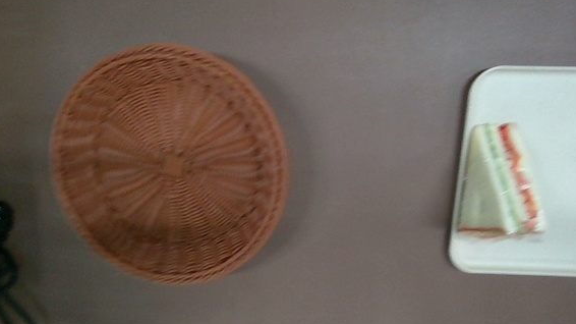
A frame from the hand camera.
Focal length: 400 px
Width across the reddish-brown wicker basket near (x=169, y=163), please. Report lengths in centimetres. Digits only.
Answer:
29.0
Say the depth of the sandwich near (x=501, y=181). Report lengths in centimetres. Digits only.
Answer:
45.5
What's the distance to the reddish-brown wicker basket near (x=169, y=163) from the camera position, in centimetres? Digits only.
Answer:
51.8
